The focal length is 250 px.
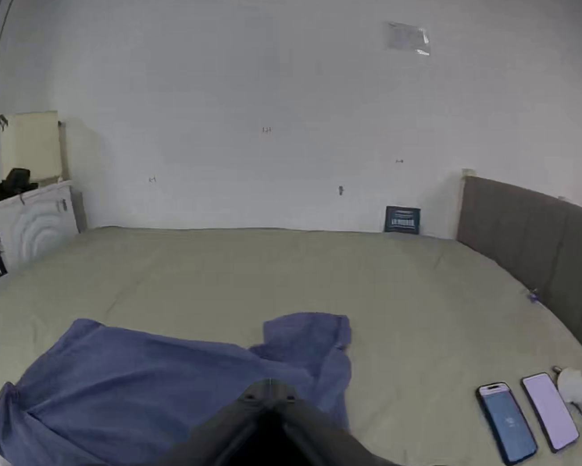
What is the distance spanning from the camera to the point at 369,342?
0.418 metres

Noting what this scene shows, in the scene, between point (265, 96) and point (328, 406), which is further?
point (265, 96)

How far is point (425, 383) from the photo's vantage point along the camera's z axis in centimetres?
31.7

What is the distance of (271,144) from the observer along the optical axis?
3.727 feet

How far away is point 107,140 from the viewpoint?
1188 millimetres

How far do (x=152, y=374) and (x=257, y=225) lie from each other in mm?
975

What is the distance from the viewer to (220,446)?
0.053m

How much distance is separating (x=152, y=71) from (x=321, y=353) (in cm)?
148.4

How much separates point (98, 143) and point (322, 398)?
169.4cm

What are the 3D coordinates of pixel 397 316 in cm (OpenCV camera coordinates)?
(22.9, 17.0, 49.1)

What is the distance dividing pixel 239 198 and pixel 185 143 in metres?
0.401

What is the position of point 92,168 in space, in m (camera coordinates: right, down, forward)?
(-1.214, -0.456, 1.243)

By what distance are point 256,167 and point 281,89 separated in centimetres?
39.1

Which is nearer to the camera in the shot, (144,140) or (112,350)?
(112,350)

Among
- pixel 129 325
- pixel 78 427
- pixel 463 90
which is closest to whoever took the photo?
pixel 78 427

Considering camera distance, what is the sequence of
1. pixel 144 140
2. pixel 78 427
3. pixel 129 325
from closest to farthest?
pixel 78 427, pixel 129 325, pixel 144 140

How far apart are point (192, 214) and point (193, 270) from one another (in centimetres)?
63.3

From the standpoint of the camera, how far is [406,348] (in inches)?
15.63

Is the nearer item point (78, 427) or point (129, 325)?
point (78, 427)

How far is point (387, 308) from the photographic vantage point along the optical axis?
52.2cm

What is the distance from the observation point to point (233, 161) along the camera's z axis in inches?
46.17

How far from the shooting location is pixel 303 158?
1.142 m

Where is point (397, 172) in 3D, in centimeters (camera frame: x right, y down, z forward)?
(49.4, -29.3, 111.4)
